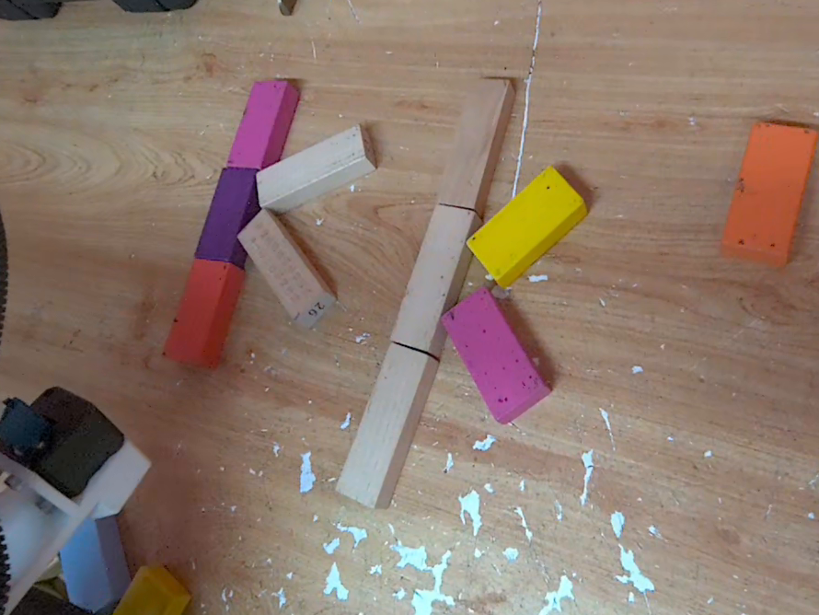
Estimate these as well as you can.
What's your best estimate of how long the orange block at x=778, y=155 is (centimeters)? Number only.
6.5
What's the grasp width for the orange block at x=778, y=155 (centimeters)? Number only.
3.0
For this image, determine the depth of the orange block at x=778, y=155. Measure in centimeters. Number only.
29.0
